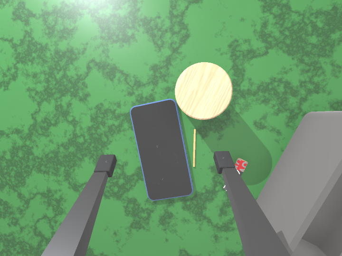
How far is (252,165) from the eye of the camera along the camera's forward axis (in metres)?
0.251

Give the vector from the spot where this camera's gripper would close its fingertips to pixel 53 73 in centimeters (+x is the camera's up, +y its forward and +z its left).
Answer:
(10.7, 14.5, 18.2)

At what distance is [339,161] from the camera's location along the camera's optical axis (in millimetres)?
160

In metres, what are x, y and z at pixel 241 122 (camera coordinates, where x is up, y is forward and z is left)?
(0.008, 0.248, -0.103)

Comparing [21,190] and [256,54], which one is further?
[21,190]

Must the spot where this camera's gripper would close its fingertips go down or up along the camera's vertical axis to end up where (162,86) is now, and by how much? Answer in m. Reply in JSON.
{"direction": "up", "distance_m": 0.082}

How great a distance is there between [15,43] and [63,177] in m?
0.228

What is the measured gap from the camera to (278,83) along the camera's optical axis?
0.239 meters

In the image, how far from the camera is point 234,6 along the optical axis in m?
0.237

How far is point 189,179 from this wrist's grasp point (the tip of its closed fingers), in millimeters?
143

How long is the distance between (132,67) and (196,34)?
10.5cm

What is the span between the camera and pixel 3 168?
0.953 ft

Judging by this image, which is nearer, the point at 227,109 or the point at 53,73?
the point at 227,109

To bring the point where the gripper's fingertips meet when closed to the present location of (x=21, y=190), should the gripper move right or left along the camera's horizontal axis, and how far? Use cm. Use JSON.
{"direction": "left", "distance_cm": 25.0}

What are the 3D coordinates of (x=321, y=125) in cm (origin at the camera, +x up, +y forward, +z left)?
(0.3, 20.1, -17.7)

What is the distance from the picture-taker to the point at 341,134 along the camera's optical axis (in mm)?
171

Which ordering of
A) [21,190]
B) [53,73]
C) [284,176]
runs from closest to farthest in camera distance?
[284,176]
[53,73]
[21,190]

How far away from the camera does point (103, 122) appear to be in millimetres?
268

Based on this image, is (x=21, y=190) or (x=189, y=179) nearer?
(x=189, y=179)

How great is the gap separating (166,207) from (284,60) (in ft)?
0.901

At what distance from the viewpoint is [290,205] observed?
0.191m

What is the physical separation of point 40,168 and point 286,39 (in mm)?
424

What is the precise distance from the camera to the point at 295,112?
0.786ft

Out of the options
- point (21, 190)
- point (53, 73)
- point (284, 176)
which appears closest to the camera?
point (284, 176)

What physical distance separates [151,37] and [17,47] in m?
0.217

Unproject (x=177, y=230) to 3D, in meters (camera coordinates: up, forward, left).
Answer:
(-0.162, 0.269, -0.011)

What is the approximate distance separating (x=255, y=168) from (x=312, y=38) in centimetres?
19.3
